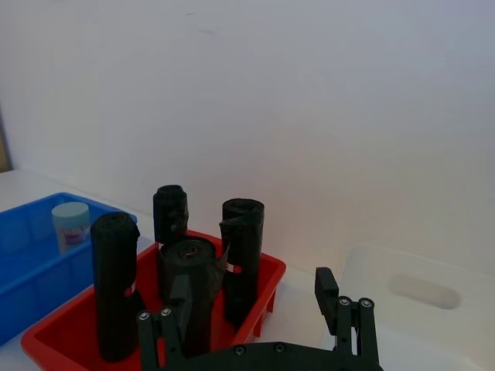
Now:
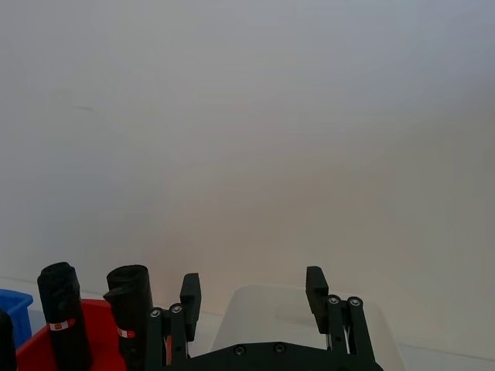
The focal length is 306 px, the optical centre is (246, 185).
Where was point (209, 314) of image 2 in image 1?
[300, 270]
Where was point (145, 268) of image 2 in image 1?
[261, 204]
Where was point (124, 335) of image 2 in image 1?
[231, 269]
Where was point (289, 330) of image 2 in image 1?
[401, 302]
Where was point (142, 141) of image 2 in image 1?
[262, 73]
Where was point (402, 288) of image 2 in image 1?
out of view
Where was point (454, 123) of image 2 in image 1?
out of view
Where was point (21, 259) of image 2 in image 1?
[123, 185]
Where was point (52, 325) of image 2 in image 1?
[160, 245]
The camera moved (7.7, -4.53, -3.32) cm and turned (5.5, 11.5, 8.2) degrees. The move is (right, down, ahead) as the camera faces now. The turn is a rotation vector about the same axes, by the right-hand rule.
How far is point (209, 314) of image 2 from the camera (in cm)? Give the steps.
In image 1: (300, 270)
Lens distortion: small
Corrected for the turn = (300, 270) rotated by (-5.5, -11.5, -8.2) degrees = (253, 296)
Shift in x = 253 - 209 = 44 px
Pixels from centre = 253 - 246 = 7 px
Depth = (focal length × move right - pixels from centre × move ahead) / shift = (306 × 7.7 - 7 × (-3.32)) / 44 = (2356.2 - (-23.24)) / 44 = 2379.44 / 44 = 54.1 cm
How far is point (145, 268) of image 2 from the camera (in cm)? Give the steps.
In image 1: (261, 204)
Lens distortion: small
Corrected for the turn = (261, 204) rotated by (-5.5, -11.5, -8.2) degrees = (204, 236)
Shift in x = 204 - 145 = 59 px
Pixels from centre = 204 - 246 = -42 px
Depth = (focal length × move right - pixels from centre × move ahead) / shift = (306 × 7.7 - (-42) × (-3.32)) / 59 = (2356.2 - 139.44) / 59 = 2216.76 / 59 = 37.6 cm
